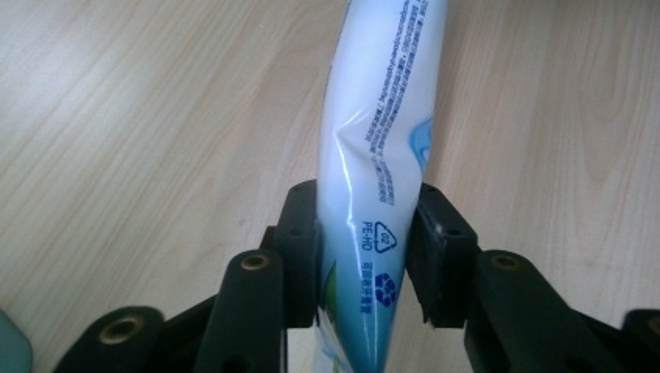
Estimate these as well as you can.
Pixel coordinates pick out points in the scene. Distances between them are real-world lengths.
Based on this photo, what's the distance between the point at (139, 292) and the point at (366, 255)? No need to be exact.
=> 5 in
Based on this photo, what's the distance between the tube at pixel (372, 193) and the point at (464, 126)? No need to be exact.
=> 5 in
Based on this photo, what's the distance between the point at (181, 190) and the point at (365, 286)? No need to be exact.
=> 5 in
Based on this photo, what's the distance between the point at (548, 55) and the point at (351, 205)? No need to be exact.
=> 8 in
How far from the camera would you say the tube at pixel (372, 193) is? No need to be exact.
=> 3 in
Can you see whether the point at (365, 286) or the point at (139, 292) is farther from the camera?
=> the point at (139, 292)
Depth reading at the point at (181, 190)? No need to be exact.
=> 7 in
